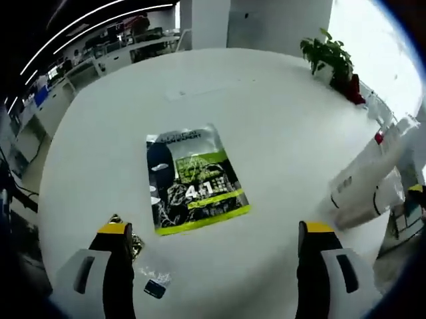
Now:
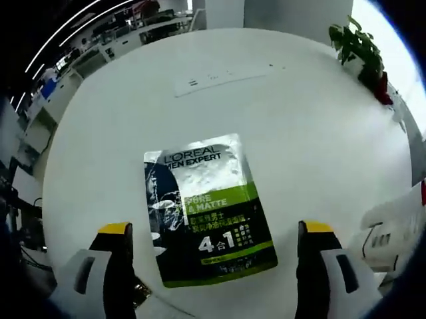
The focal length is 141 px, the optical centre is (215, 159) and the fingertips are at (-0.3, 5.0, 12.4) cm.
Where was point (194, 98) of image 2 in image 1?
[183, 104]
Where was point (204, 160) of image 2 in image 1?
[190, 138]
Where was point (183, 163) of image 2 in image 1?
[175, 141]
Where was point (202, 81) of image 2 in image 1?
[190, 92]
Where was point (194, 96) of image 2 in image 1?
[183, 102]
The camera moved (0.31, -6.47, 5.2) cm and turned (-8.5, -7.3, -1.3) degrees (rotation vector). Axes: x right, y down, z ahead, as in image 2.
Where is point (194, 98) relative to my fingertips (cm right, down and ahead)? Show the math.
Same point in image 1: (183, 104)
Lens distortion: too large to triangulate
Depth by eye ~ 21.4 cm
Right of the camera ~ -3.5 cm
Down from the camera ~ -9.9 cm
Offset = (right, down, depth) - fingertips = (-3.5, -9.9, 21.4) - (-0.3, 5.0, 12.4) = (-3.2, -14.9, 9.0) cm
Between the fingers? no
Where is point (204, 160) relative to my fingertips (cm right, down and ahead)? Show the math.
Same point in image 1: (190, 138)
Lens distortion: small
With the camera's turn undone = (190, 138) rotated by (8.5, 7.3, 1.3) degrees = (208, 116)
Disparity in y = 116 - 160 = -44 px
Pixels from centre = 116 - 159 = -43 px
Depth = (focal length * move down - pixels from centre * move ahead) / disparity = (141 * (-6.47) - (-43) * 5.2) / (-44) = (-912.27 - (-223.6)) / (-44) = -688.67 / (-44) = 15.7 cm
Right of the camera = (x - centre x) * depth / focal length = (204 - 215) * 15.7 / 141 = -1.2 cm
Down from the camera = (y - centre y) * depth / focal length = (160 - 159) * 15.7 / 141 = 0.1 cm
Offset = (right, down, depth) - fingertips = (-1.2, 0.1, 15.7) - (-0.3, 5.0, 12.4) = (-0.9, -4.9, 3.3) cm
Between the fingers? no
